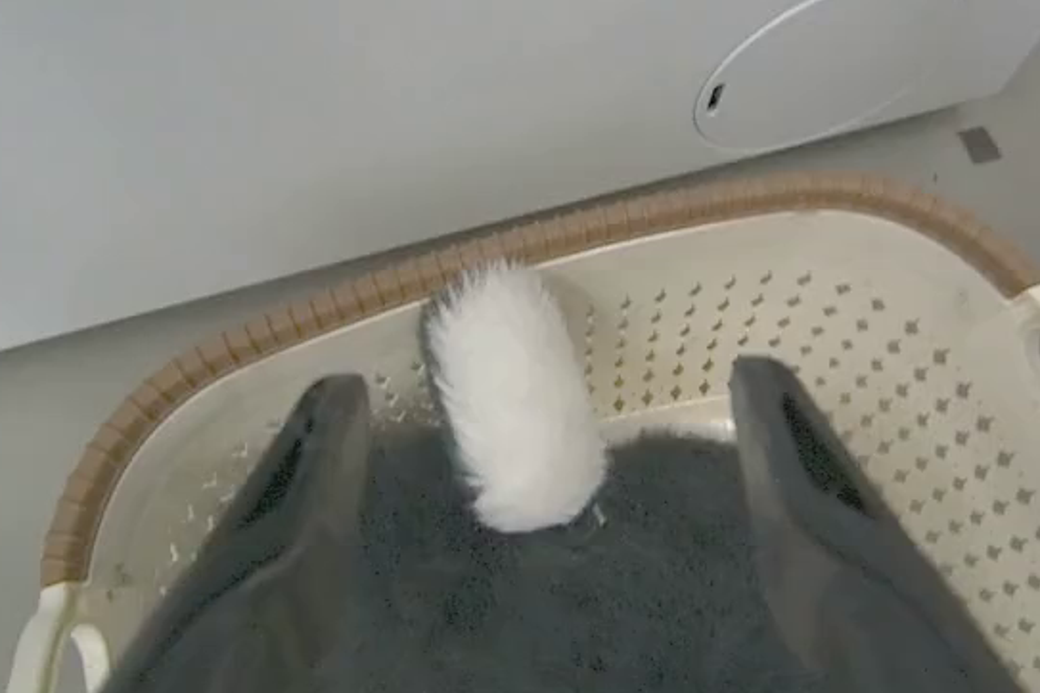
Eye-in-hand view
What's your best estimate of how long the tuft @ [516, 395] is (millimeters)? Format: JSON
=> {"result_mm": 83}
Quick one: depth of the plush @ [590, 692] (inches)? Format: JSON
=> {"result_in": 10.7}
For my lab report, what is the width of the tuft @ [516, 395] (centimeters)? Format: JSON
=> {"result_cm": 4.5}
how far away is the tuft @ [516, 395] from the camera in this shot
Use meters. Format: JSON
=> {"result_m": 0.277}
